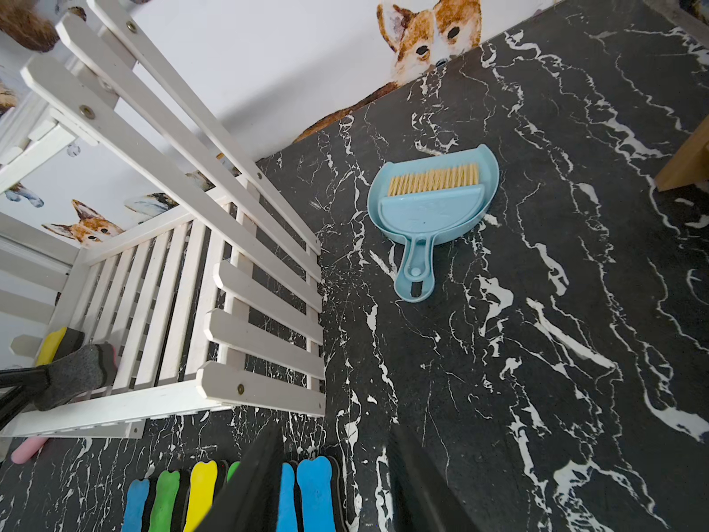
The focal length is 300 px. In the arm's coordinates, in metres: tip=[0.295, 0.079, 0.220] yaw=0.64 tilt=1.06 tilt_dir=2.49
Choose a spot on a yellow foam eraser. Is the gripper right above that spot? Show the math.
Yellow foam eraser: at (205, 471)
Going straight down, the gripper lands at: (443, 452)
Offset right in the image: about -0.253 m
Offset up in the image: about -0.018 m
Image right, in the arm's axes = (cos(yaw), sin(yaw)) = (cos(0.64), sin(0.64)) = (0.802, 0.597)
Image up, in the arm's axes = (-sin(yaw), cos(yaw)) = (-0.597, 0.802)
Move = offset right * image right + offset up * image up = -0.253 * (0.802, 0.597) + (-0.018) * (-0.597, 0.802) = (-0.192, -0.165) m
Goal = tip + move = (0.295, 0.079) + (-0.192, -0.165) = (0.103, -0.086) m
Distance to move = sqrt((-0.192)^2 + (-0.165)^2) = 0.253 m
Lined up (within 0.02 m)? 0.253 >= 0.02, so no
